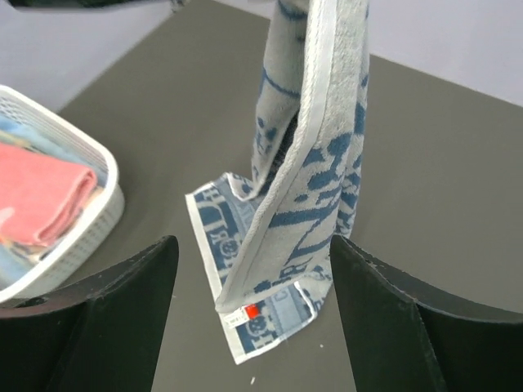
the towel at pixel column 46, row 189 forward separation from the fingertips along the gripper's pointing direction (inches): 8
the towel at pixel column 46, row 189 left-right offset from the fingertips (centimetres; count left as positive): 27
